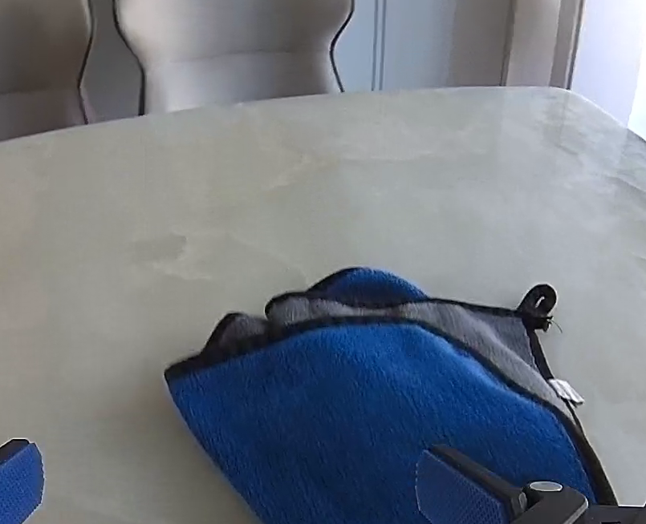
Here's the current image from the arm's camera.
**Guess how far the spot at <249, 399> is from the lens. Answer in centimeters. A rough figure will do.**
Maybe 28 centimeters.

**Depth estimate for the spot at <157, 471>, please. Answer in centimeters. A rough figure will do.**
The depth is 27 centimeters.

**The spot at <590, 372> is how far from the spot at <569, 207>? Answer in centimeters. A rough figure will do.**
Best guess: 20 centimeters.

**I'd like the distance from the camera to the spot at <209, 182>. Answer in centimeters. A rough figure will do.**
The depth is 50 centimeters.

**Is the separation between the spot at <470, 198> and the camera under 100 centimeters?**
yes

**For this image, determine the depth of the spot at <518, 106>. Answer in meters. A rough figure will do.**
Approximately 0.67 meters.

